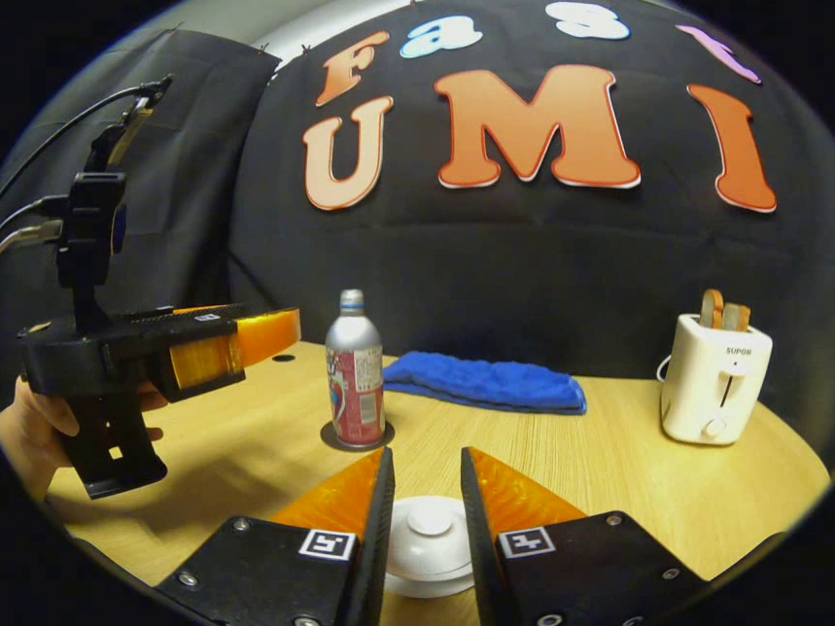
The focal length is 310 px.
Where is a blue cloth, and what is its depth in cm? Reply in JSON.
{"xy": [487, 381], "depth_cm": 49.3}
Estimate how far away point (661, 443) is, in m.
0.274
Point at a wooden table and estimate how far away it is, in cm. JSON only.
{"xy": [623, 465], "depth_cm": 25.5}
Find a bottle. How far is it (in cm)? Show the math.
Position in the image: (355, 371)
Edges: (327, 371), (382, 368)
Apparent size = √((382 - 327)² + (371 - 368)²) = 55 px
Physical size ≈ 5.8 cm
Depth = focal length · physical size / apparent size = 310 · 5.8 / 55 = 32.7 cm
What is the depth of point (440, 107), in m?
0.513
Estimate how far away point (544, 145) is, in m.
0.437
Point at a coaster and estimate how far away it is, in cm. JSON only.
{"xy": [330, 436], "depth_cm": 35.0}
